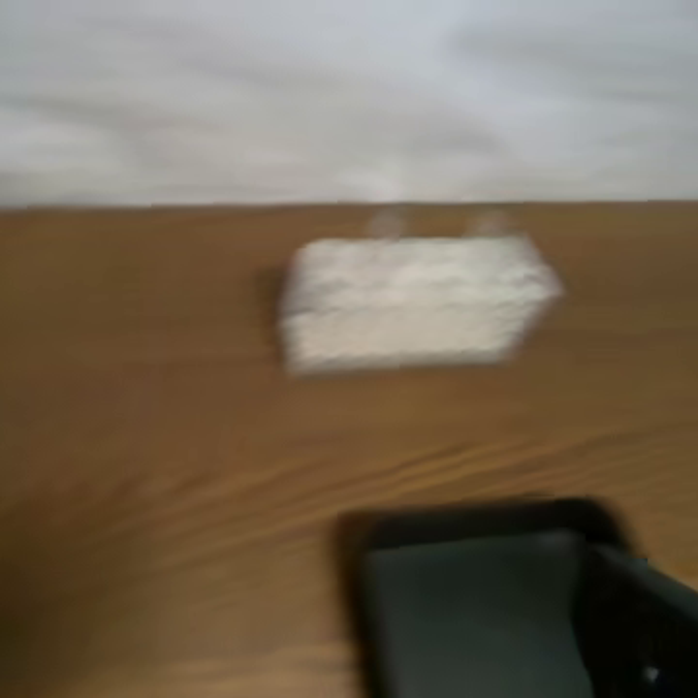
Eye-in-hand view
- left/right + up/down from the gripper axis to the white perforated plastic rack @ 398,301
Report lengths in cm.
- Right by 7.2 cm, down by 8.9 cm.
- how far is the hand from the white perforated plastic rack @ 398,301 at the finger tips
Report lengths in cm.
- 35.5 cm.
